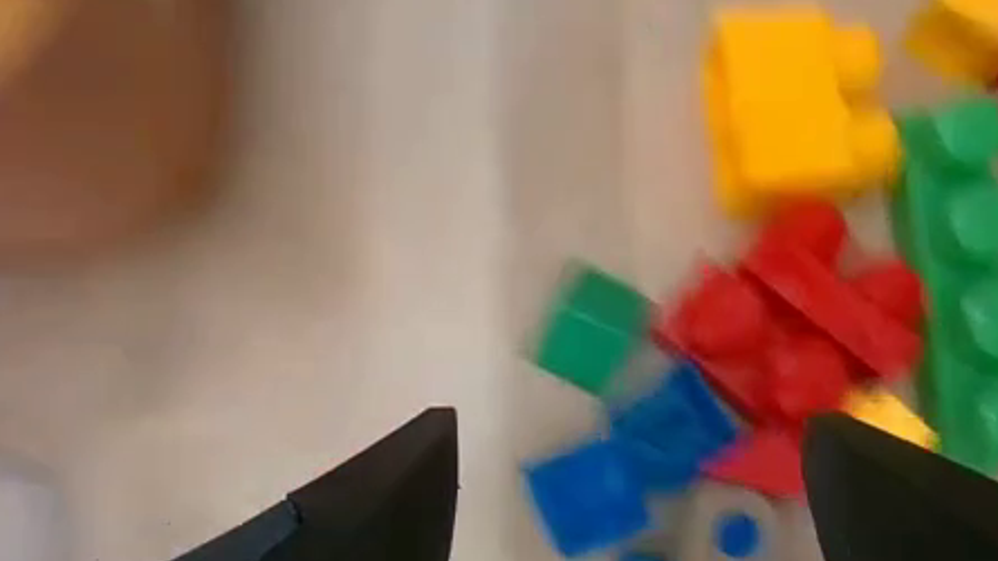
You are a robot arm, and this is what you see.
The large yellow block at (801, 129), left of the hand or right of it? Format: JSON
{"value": "right"}
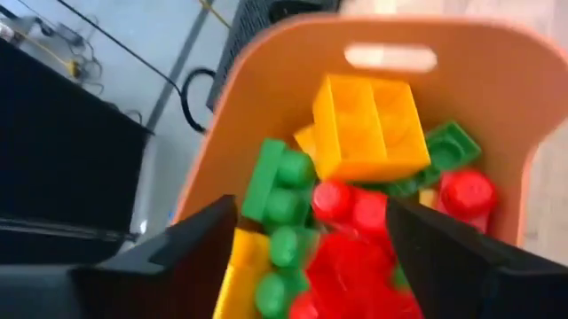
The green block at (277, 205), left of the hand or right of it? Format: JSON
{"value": "left"}
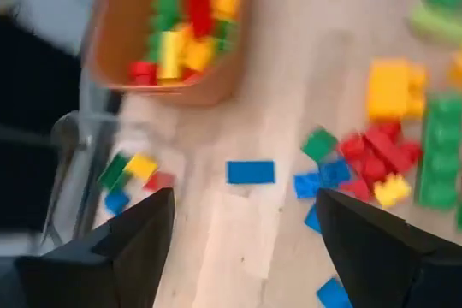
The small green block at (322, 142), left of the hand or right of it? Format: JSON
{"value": "right"}
